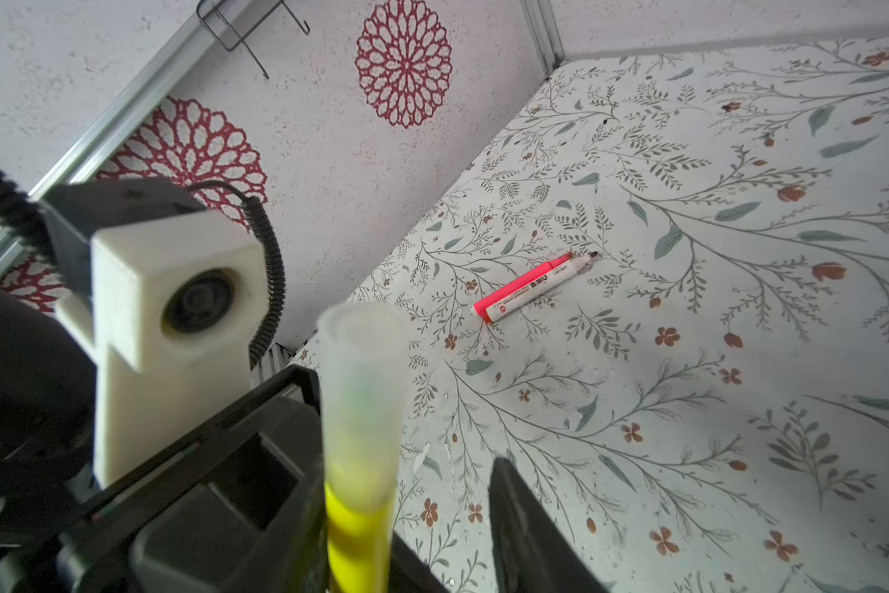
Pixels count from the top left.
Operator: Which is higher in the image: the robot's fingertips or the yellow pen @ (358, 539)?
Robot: In the image, the robot's fingertips appear higher than the yellow pen @ (358, 539).
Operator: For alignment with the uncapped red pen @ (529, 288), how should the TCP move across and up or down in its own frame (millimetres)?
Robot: Go 126 millimetres right and 75 millimetres down.
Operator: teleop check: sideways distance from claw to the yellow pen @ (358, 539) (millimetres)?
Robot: That's 11 millimetres left.
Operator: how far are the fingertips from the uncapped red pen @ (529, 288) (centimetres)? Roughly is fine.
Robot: The gap is 29 centimetres.
